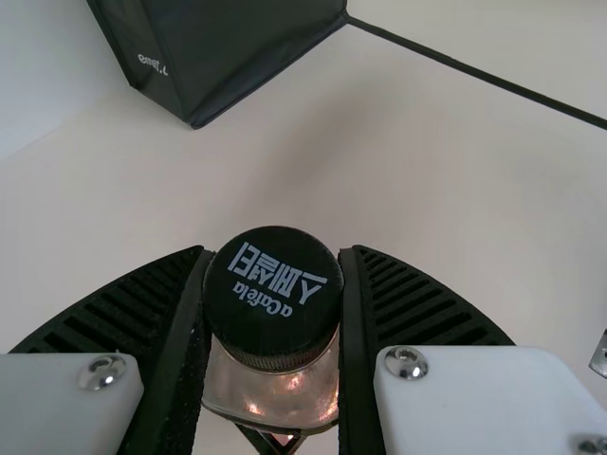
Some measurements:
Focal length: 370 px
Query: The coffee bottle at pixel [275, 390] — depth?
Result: About 11.4 cm.
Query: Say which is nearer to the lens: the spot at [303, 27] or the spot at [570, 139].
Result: The spot at [570, 139].
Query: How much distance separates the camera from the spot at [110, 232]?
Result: About 35.0 cm.
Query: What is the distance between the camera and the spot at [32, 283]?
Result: About 32.4 cm.
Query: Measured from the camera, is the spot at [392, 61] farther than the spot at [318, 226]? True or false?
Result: True.
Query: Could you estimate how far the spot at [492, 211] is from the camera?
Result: About 34.2 cm.
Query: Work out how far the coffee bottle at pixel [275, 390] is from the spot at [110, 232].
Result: About 29.7 cm.
